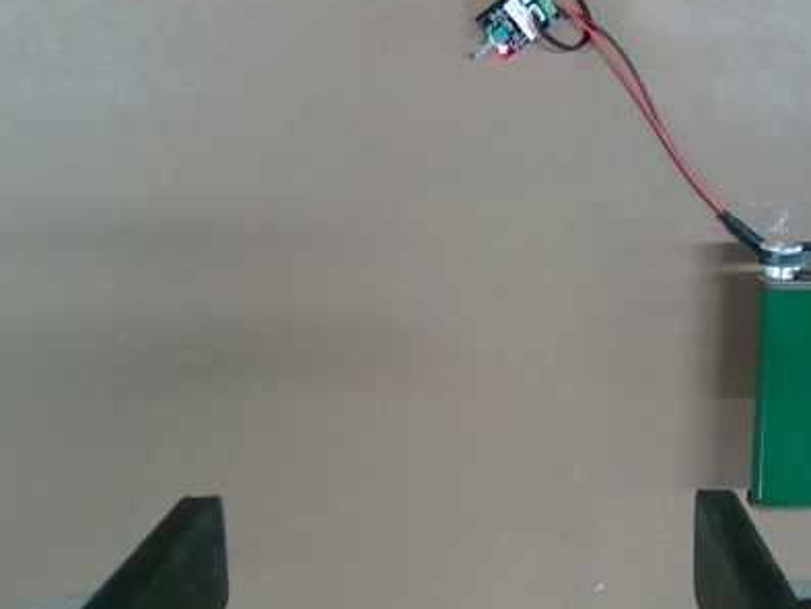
- Tell me whether the small circuit board near (x=523, y=11) is above or below the gripper axis in the wrist view, and how far. Roughly is fine. Don't use digits.
- sixteen centimetres up
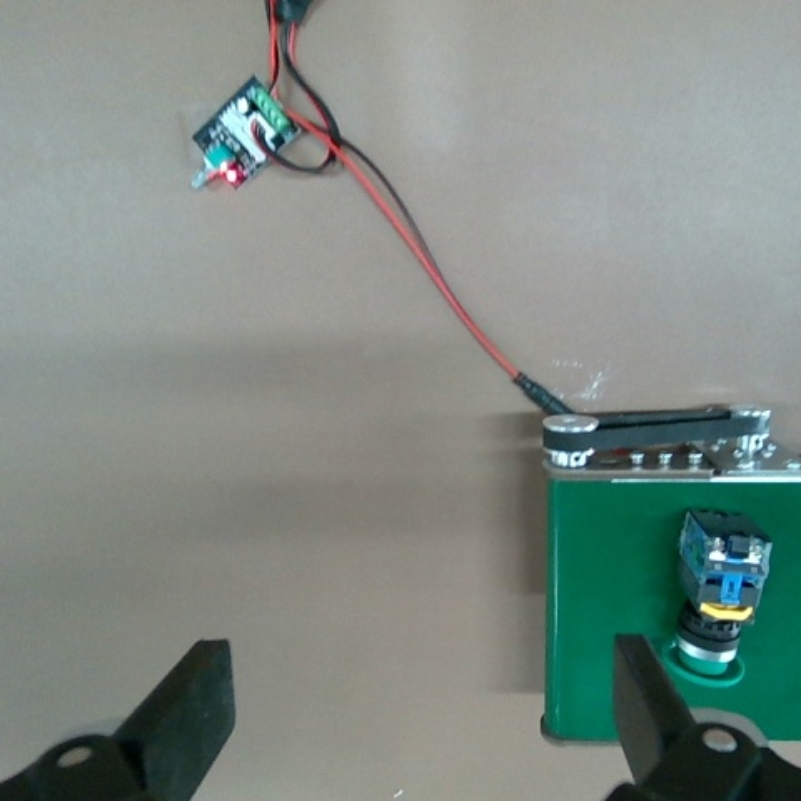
- Tell me whether the small circuit board near (x=237, y=141) is above or below the gripper axis in the wrist view, and how far. Roughly is fine. Don't use digits.
- nineteen centimetres up
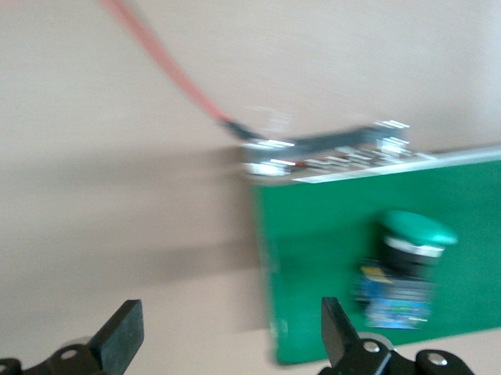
- Tell me whether the green-capped button is above or below the gripper axis in the wrist view, and how far. Roughly is fine. Don't use digits.
- three centimetres up
